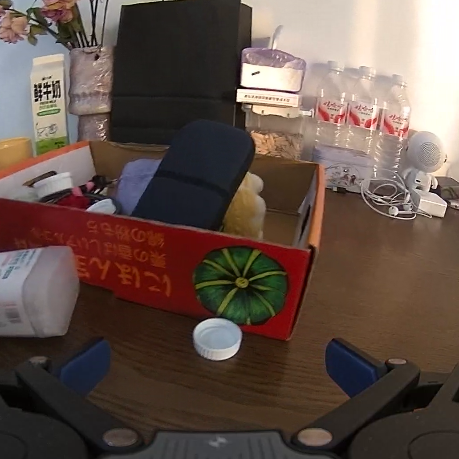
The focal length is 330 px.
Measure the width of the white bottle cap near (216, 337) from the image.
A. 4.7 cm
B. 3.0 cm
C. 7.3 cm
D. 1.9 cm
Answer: B. 3.0 cm
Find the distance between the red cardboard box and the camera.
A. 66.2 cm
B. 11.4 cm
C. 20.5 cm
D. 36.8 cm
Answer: C. 20.5 cm
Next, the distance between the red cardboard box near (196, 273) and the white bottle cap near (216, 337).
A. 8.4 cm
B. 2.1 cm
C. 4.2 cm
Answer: C. 4.2 cm
